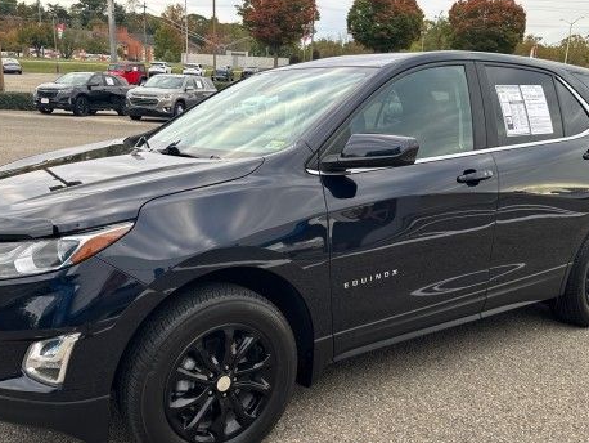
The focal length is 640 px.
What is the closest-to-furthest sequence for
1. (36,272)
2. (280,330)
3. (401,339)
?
(36,272), (280,330), (401,339)

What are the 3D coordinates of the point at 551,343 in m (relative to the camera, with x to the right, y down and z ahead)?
(1.60, 0.76, 4.03)

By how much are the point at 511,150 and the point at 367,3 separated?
46.9m

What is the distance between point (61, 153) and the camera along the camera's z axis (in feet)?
11.6

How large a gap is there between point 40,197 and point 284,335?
1.13m

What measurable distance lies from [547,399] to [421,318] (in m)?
0.77

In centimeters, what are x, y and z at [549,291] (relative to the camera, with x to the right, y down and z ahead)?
(157, 43, 398)

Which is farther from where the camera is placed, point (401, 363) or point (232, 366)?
point (401, 363)

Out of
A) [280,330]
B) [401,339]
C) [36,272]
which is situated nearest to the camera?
[36,272]

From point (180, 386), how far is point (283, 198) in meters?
0.87

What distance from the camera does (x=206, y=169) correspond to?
2.68 m

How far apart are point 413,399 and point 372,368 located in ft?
1.30

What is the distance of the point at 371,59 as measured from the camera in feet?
11.2

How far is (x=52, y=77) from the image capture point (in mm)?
53510

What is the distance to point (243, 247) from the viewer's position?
99.4 inches

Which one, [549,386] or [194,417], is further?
[549,386]

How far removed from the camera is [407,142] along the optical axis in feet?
9.05

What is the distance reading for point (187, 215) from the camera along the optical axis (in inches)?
96.2

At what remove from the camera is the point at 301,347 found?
290cm

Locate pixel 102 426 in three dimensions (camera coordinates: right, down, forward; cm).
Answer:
(-73, 78, 236)

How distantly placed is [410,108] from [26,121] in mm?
17600

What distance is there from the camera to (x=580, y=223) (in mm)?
3987

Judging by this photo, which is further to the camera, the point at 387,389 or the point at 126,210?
the point at 387,389
